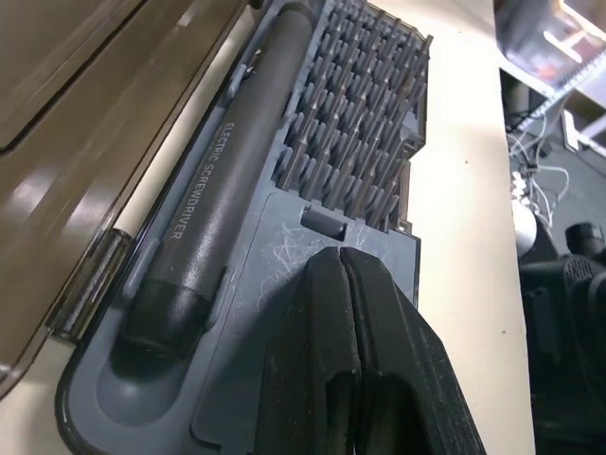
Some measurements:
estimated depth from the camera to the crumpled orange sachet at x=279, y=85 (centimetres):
not in frame
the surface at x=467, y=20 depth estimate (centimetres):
27.2
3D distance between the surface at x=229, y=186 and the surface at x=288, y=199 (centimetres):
2.0
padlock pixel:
no padlock visible
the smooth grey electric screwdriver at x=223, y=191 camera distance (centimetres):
9.7
